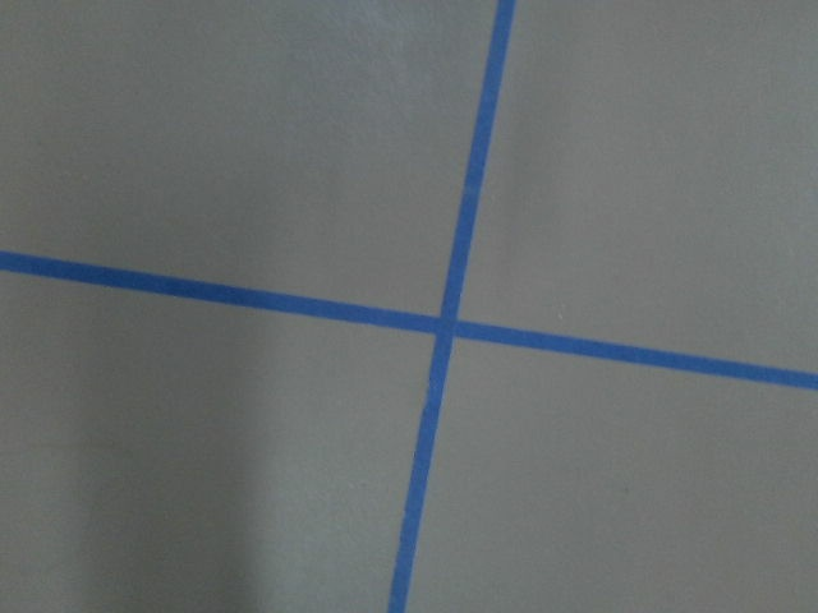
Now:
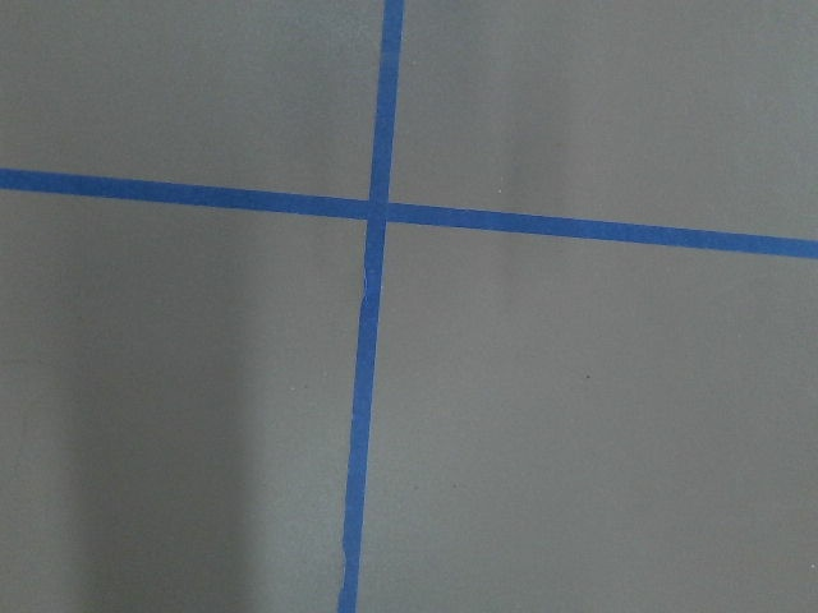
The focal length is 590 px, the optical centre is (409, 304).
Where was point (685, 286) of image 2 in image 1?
[720, 416]
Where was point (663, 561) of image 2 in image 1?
out of view
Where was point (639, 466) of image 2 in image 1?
[664, 580]
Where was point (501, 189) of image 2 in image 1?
[561, 315]
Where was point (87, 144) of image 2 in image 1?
[187, 246]
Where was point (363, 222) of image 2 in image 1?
[432, 336]
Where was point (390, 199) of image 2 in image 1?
[459, 317]
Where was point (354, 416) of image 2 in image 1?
[406, 516]
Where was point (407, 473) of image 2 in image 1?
[449, 572]
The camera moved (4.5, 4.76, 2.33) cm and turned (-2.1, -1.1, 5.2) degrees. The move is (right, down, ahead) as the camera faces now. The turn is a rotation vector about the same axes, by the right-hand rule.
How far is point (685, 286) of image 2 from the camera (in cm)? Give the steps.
In image 1: (720, 416)
Lens distortion: small
With the camera's turn undone = (720, 416) rotated by (2.1, 1.1, -5.2) degrees = (741, 366)
Parallax in y = 366 - 286 = 80 px
Pixels from centre = 366 - 304 = 62 px
Depth = (focal length × move down - pixels from centre × move ahead) / parallax = (590 × 4.76 - 62 × 2.33) / 80 = (2808.4 - 144.46) / 80 = 2663.94 / 80 = 33.3 cm
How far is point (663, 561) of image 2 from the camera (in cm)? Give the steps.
In image 1: out of view, so can't triangulate
Estimated depth ≈ 34.5 cm
